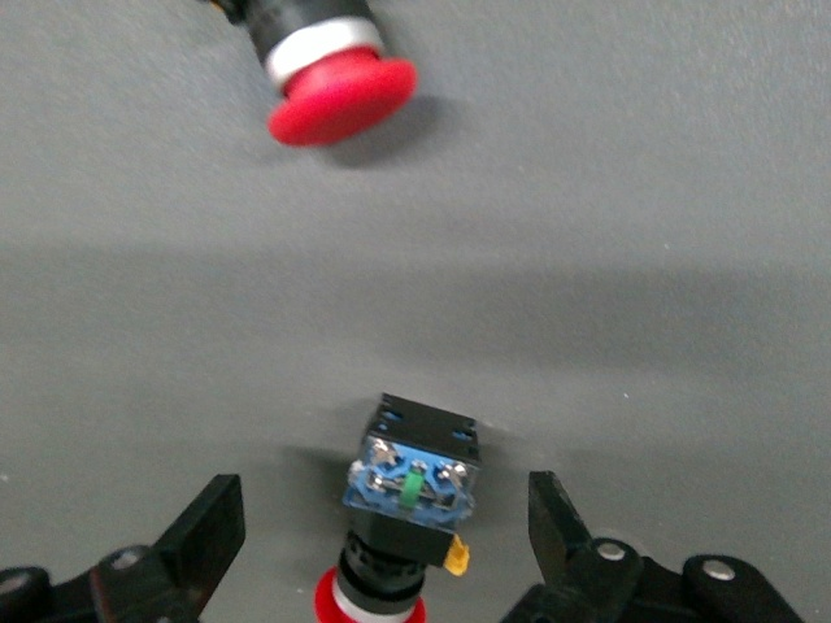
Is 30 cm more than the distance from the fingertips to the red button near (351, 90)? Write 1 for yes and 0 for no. 1
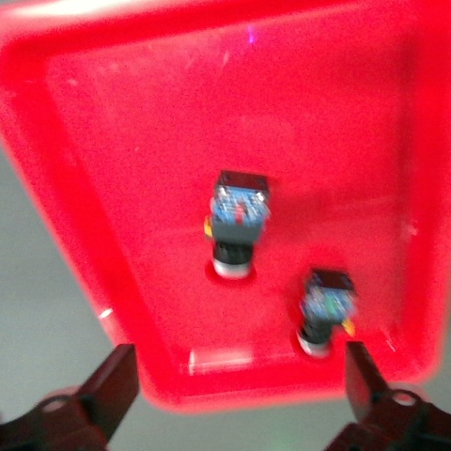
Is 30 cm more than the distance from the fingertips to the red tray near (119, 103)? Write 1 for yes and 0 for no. 1
